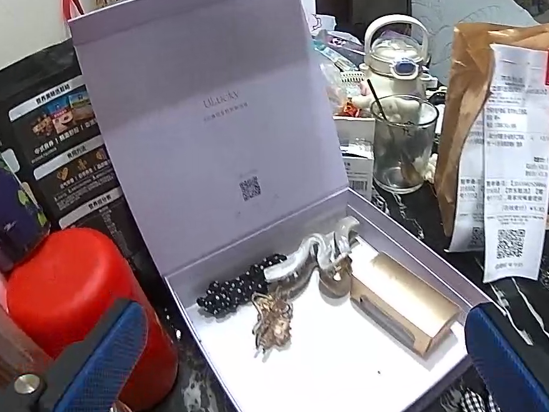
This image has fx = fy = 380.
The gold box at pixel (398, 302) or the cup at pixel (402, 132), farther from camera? the cup
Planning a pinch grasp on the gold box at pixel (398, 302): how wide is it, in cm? about 5.8 cm
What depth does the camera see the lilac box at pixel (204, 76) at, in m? about 0.327 m
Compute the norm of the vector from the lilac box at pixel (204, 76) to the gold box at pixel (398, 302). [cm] about 26.7 cm
